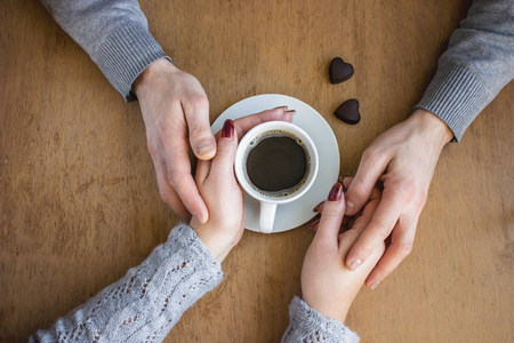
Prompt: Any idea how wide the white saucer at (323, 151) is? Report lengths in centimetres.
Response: 13.8

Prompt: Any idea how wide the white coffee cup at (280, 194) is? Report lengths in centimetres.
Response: 8.4

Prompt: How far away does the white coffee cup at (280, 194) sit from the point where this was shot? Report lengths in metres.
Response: 0.584

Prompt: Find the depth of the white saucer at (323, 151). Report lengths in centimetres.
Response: 59.5

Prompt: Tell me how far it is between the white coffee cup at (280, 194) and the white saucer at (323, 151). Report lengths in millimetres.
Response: 66

